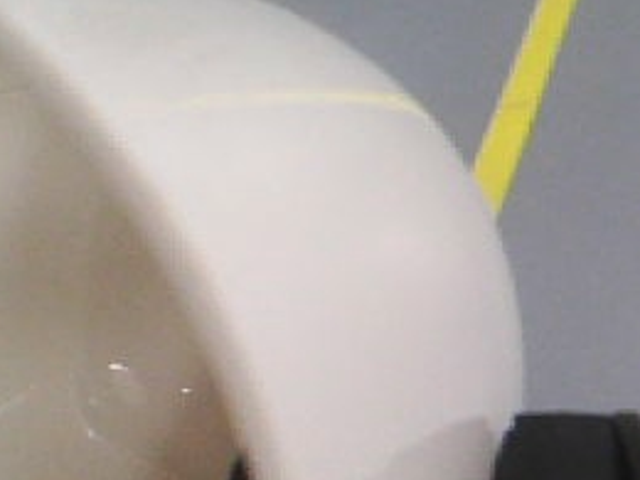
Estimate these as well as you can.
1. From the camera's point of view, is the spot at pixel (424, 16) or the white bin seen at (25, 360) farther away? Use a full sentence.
Of the pair the white bin seen at (25, 360) and the spot at pixel (424, 16), the one farther out is the spot at pixel (424, 16).
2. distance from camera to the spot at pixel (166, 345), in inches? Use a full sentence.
In camera coordinates, the spot at pixel (166, 345) has a depth of 6.7 inches.
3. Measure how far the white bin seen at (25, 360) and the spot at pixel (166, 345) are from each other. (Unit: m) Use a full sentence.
In the real scene, the white bin seen at (25, 360) and the spot at pixel (166, 345) are separated by 0.019 metres, point to point.
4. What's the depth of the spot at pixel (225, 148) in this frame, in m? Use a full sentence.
From where the picture was taken, the spot at pixel (225, 148) is about 0.100 metres away.
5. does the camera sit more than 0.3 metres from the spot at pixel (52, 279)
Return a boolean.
false
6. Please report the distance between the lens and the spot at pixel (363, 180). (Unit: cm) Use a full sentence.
From where the picture was taken, the spot at pixel (363, 180) is about 11.6 centimetres away.
